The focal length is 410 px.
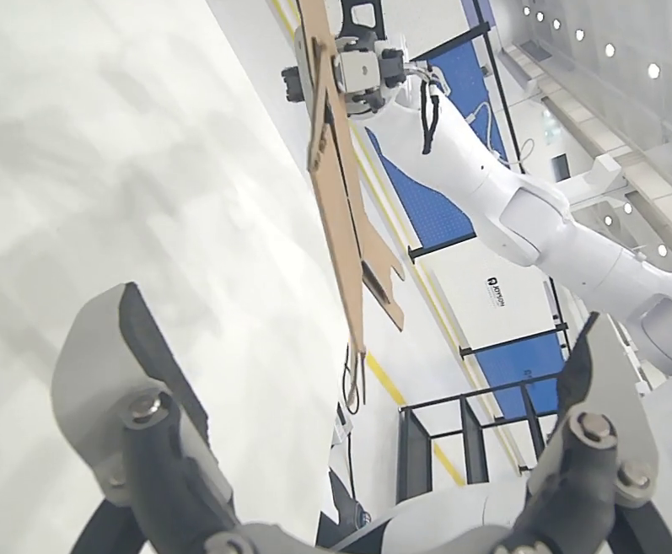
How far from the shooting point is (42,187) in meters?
0.30

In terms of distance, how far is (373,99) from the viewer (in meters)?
0.31

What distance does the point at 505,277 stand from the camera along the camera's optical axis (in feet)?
11.78

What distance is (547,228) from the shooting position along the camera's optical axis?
1.657ft

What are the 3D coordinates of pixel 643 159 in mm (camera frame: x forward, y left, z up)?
(5157, -4263, 1649)

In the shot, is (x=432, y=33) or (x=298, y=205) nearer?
(x=298, y=205)

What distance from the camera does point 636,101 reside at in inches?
202.57

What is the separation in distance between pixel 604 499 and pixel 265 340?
1.466ft

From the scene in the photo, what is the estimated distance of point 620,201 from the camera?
5.35 m

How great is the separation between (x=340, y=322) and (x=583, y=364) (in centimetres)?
61.4

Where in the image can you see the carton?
[336, 205]

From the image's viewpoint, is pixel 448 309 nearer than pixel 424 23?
No

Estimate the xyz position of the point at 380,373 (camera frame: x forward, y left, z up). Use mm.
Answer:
(2324, -259, -565)

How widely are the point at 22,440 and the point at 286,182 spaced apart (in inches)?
19.71

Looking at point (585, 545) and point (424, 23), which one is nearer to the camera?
point (585, 545)

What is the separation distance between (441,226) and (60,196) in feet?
10.93

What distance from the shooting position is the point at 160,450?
0.07 metres

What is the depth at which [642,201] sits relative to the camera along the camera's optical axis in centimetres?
509.0
